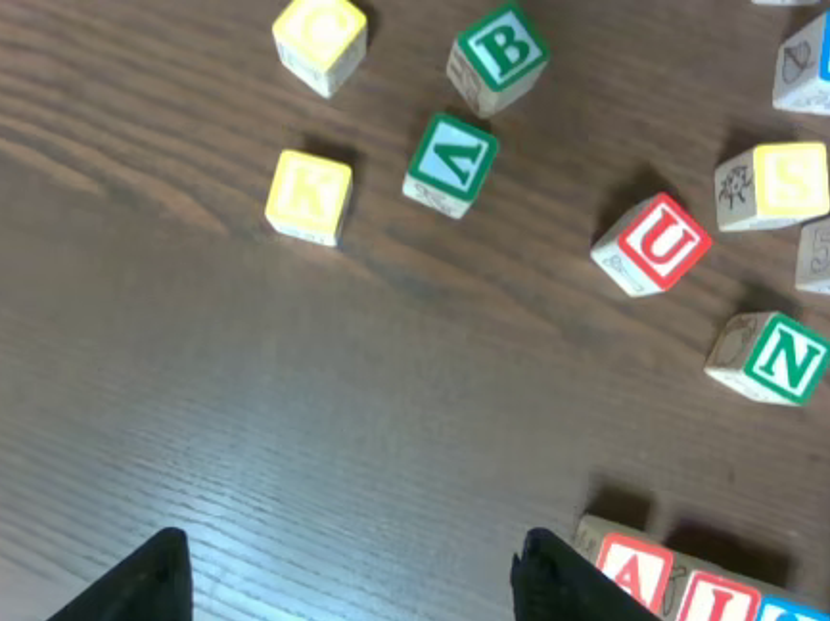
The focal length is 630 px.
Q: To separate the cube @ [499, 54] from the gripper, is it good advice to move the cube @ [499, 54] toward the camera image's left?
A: no
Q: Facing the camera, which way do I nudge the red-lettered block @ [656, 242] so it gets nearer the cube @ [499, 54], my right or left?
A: right
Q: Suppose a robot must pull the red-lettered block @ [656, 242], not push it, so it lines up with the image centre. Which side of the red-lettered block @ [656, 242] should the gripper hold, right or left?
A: left
